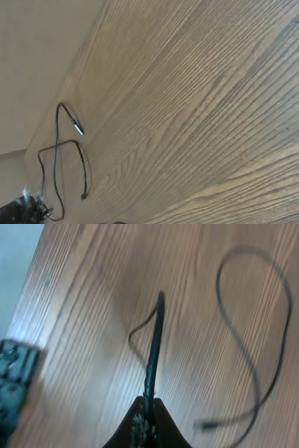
<question>What is the distance between the camera and the spot at pixel [266, 186]?</question>
<answer>about 34.5 cm</answer>
<question>Between the spot at pixel [18, 112] and the spot at pixel [105, 180], which is nearer the lens?</question>
<answer>the spot at pixel [105, 180]</answer>
<question>please estimate depth for the spot at pixel [121, 15]</question>
<answer>about 51.3 cm</answer>
<question>The spot at pixel [286, 67] and the spot at pixel [55, 75]: how much farther off is the second one?</question>
<answer>about 39.1 cm</answer>
